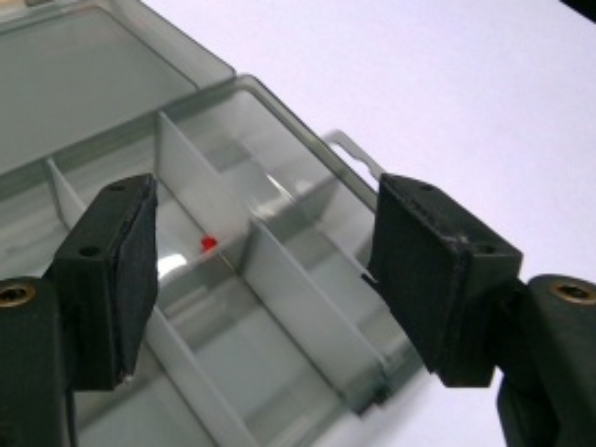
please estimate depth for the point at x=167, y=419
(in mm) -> 165mm
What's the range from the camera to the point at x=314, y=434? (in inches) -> 5.9in
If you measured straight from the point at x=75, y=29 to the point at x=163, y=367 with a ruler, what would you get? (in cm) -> 18.8cm
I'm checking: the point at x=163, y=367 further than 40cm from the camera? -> nope
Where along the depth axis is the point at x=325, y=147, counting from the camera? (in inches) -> 7.9in
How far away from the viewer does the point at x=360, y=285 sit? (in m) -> 0.216m
